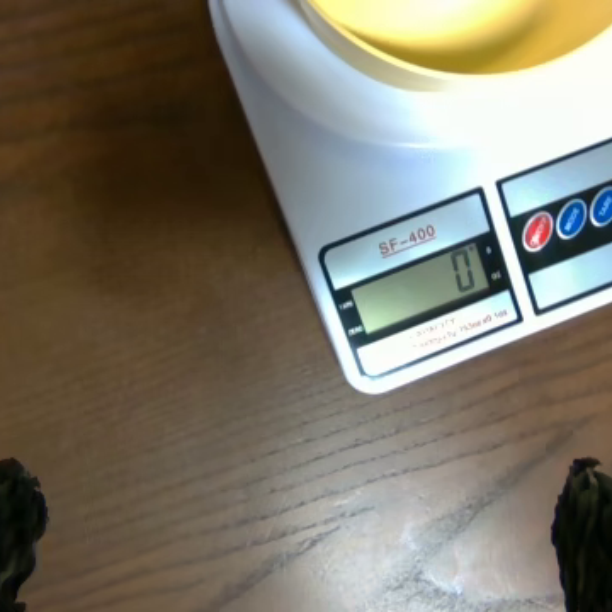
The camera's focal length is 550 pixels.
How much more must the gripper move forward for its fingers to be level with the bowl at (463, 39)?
13.8 centimeters
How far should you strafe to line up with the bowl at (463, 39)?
right: 5.5 centimeters
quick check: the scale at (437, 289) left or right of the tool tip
right
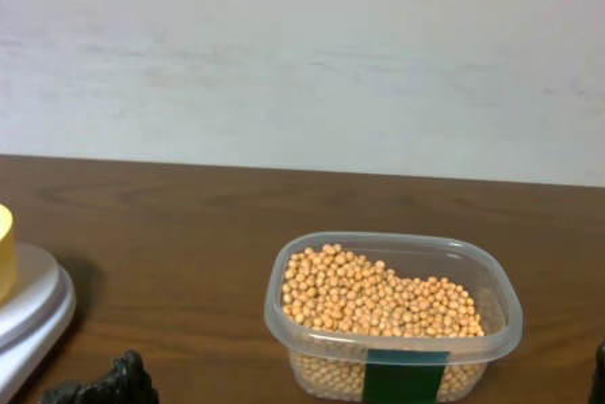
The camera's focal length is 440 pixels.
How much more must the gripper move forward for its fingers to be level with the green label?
13.7 centimeters
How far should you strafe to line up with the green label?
right: 2.6 centimeters
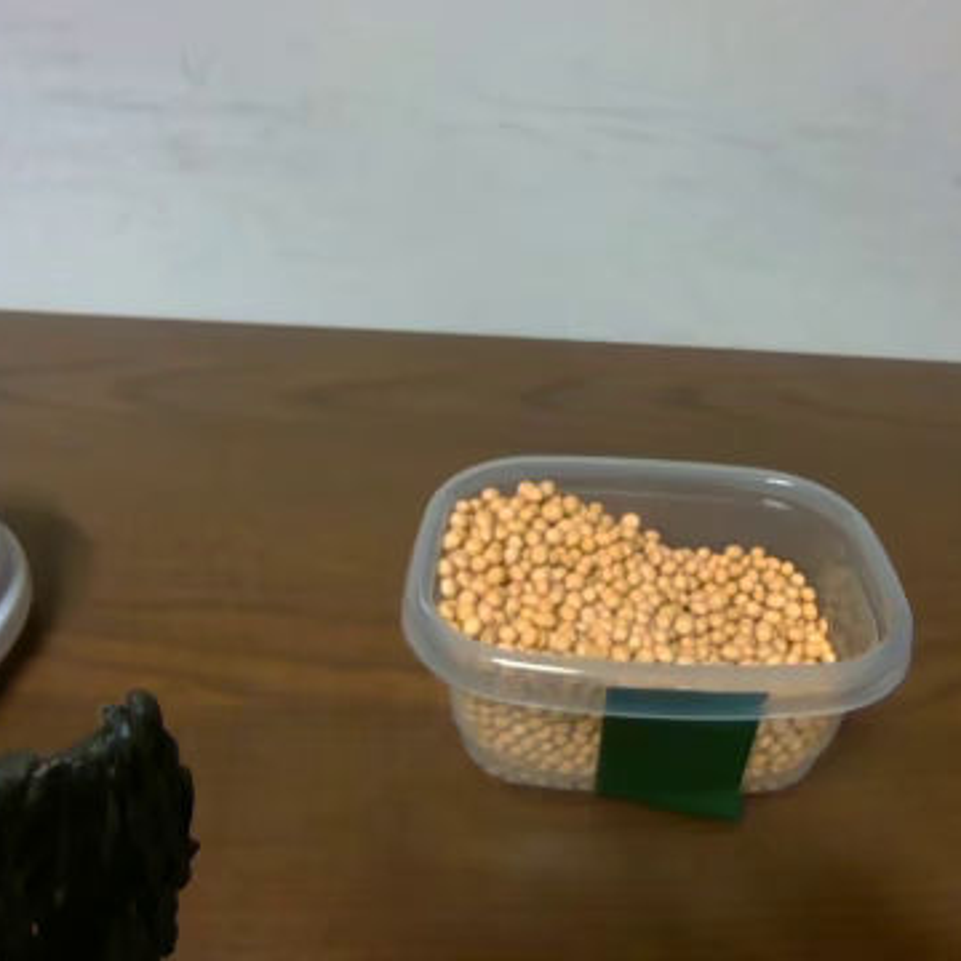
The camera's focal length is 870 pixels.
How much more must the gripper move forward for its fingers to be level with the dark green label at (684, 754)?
13.7 centimeters
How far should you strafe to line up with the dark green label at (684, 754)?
right: 2.6 centimeters
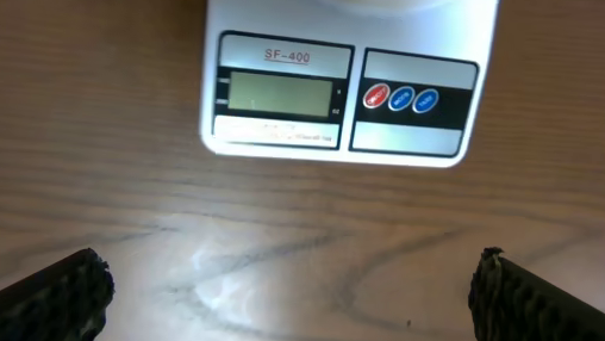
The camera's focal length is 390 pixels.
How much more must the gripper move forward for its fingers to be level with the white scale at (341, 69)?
12.3 centimeters
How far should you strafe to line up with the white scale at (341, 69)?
right: 2.4 centimeters
